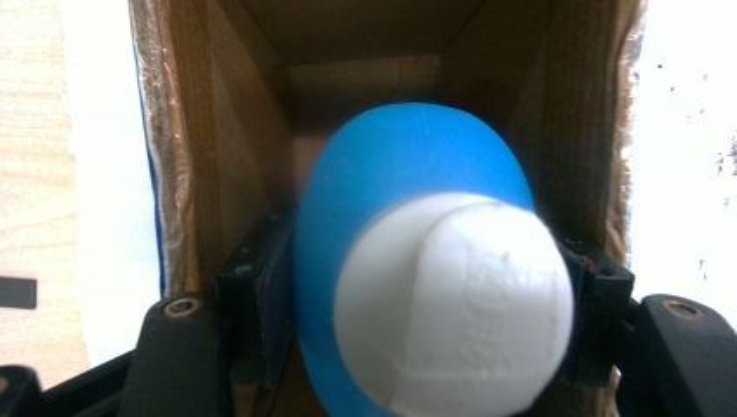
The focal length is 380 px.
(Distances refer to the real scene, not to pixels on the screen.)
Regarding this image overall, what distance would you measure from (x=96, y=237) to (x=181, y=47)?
226 mm

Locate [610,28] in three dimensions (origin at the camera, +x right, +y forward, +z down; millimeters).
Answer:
(51, 79, -38)

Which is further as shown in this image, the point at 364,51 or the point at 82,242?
the point at 82,242

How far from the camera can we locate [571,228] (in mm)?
79

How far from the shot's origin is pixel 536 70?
4.34 inches

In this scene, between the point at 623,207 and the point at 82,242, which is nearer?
the point at 623,207

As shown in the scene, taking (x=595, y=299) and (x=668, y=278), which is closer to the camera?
(x=595, y=299)

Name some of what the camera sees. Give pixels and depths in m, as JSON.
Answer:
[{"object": "blue-white ball", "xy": [426, 287], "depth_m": 0.058}]

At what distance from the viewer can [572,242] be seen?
0.248 ft

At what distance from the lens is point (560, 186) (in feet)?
0.271

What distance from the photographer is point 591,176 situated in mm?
86

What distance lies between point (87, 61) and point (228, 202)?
226mm

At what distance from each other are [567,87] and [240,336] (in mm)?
95

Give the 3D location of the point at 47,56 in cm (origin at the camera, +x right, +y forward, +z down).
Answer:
(-20.5, 24.0, -9.8)

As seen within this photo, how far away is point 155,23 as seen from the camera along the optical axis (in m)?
0.073

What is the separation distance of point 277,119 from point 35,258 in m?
0.211

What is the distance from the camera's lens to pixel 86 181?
24.5 centimetres

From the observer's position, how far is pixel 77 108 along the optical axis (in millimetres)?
240
